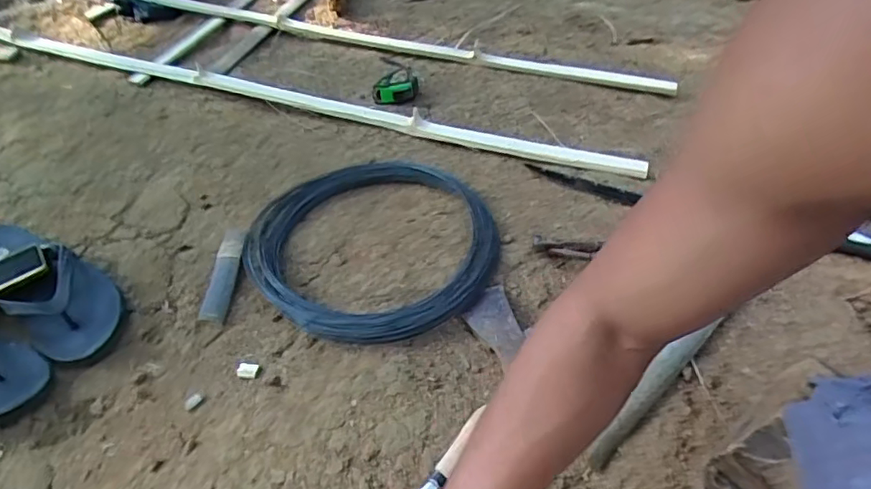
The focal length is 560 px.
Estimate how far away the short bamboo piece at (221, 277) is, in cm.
75.4
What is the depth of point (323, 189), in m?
0.748
